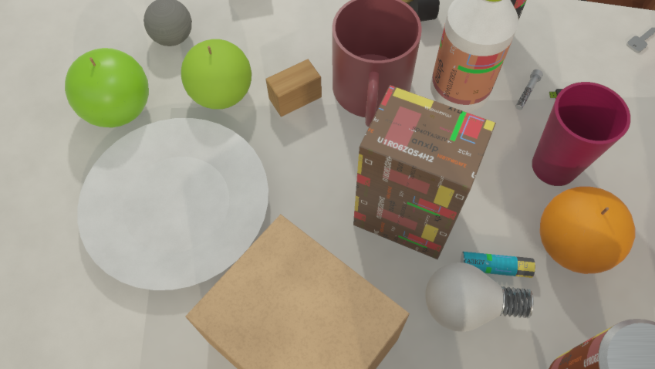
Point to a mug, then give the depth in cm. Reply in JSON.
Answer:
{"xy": [373, 39], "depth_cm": 64.5}

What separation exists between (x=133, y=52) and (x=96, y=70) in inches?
4.46

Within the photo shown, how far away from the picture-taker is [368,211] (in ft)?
1.747

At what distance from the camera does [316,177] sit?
0.601 meters

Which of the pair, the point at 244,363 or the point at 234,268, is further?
the point at 234,268

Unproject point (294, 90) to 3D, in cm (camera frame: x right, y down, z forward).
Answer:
(-3.4, -9.7, 60.7)

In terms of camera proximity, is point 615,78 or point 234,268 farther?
point 615,78

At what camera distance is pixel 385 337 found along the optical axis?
0.433 meters

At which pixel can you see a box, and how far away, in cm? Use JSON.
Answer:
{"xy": [297, 311], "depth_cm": 44.3}

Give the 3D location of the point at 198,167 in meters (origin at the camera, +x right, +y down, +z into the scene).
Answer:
(-0.133, -0.018, 0.603)

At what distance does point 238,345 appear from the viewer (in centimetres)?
43.2

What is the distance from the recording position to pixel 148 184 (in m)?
0.594

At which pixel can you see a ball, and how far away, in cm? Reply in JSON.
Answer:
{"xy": [167, 22], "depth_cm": 63.8}

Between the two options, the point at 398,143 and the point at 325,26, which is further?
the point at 325,26

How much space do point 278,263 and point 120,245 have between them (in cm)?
18.7

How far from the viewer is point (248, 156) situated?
59.6 cm

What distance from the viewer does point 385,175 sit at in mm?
462

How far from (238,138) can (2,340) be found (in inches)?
11.25

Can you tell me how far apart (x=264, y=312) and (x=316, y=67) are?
0.321m

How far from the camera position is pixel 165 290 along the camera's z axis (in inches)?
21.59
